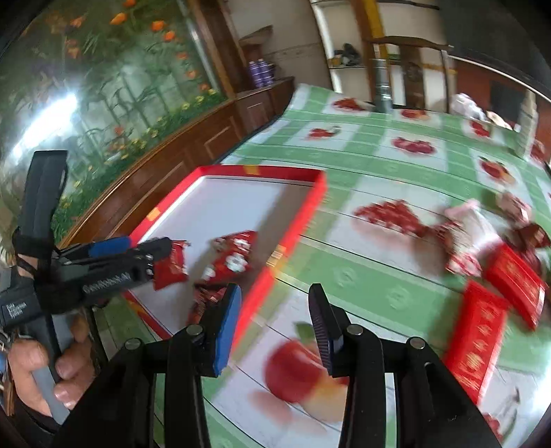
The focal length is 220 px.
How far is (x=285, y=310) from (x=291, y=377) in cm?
6.4

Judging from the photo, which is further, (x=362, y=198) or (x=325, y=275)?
(x=362, y=198)

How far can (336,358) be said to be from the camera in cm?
6.2

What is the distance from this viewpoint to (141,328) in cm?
20.9

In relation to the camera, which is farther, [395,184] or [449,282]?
[395,184]

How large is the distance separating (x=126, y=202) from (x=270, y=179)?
860 millimetres

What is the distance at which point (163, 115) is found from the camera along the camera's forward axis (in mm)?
960

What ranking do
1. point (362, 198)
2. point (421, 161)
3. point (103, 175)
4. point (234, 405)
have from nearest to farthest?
point (234, 405) → point (362, 198) → point (421, 161) → point (103, 175)

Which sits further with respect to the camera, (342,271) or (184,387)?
(342,271)

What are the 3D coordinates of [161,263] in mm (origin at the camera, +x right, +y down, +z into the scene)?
(-147, 49, 247)

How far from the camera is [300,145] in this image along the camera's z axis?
1.361 ft

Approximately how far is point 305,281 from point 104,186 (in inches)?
40.16

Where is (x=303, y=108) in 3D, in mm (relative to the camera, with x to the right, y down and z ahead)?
(80, -333, 557)

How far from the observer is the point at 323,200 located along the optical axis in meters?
0.278

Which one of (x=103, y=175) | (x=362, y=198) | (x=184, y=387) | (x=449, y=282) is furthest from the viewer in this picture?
(x=103, y=175)

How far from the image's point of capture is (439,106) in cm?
96.1

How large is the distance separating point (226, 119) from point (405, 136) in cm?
116.7

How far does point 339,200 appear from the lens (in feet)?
0.890

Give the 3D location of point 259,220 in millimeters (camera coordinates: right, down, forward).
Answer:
(-20, -4, 276)

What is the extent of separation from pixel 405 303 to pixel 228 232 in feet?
0.730

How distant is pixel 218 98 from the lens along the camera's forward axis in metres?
1.178

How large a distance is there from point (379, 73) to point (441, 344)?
0.568m

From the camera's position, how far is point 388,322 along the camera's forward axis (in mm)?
152
